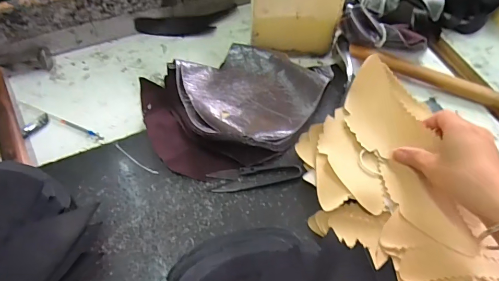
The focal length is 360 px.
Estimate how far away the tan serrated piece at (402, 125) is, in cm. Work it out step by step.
Edges: (359, 70), (472, 255)
Actual span ≈ 23.5 cm
Apparent span = √((472 - 359)² + (255 - 70)²) = 217 px
Distance = focal length · actual span / apparent span = 360 · 23.5 / 217 = 39.0 cm
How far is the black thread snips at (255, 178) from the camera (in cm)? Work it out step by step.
Edges: (207, 189), (301, 176)
Actual span ≈ 10.3 cm
Apparent span = √((301 - 207)² + (189 - 176)²) = 95 px
Distance = focal length · actual span / apparent span = 360 · 10.3 / 95 = 39.0 cm
